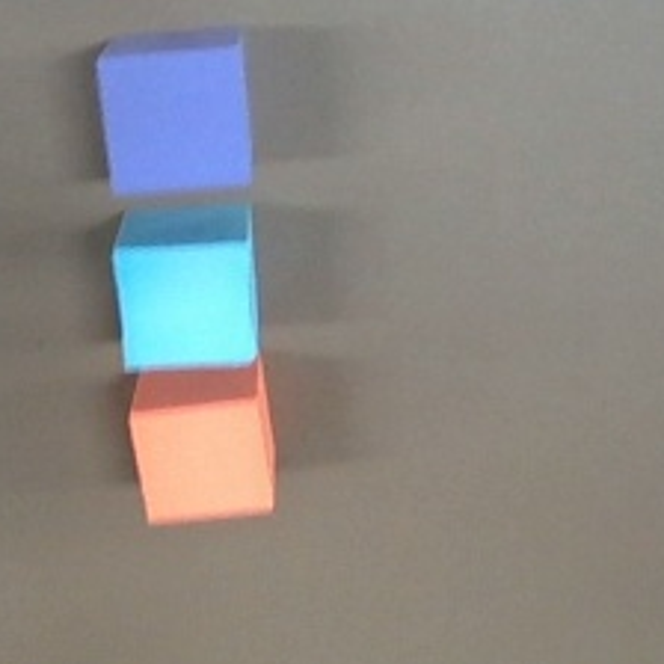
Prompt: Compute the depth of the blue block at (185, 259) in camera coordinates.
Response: Roughly 51.9 cm.

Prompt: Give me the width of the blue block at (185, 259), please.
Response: That'd be about 6.3 cm.

